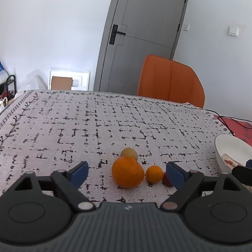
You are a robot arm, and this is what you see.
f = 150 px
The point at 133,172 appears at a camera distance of 16.4 cm.
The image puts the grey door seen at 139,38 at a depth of 141.2 cm.
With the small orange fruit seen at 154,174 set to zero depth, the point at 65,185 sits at -11.3 cm.
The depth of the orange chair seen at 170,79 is 78.0 cm.
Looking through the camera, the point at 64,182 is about 7.8 cm away.
